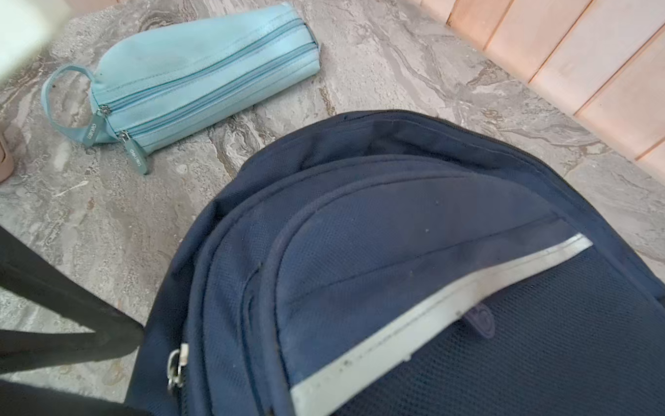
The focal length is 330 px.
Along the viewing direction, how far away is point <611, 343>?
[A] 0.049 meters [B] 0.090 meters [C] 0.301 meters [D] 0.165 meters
D
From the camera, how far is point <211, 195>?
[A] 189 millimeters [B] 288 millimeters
B
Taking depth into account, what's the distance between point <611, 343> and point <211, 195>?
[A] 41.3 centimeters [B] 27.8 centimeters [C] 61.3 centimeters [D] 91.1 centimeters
B
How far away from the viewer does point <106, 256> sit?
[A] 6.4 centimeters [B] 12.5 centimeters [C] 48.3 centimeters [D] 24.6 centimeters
D
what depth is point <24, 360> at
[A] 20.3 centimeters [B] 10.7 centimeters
B
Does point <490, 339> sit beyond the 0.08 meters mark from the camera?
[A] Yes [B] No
A
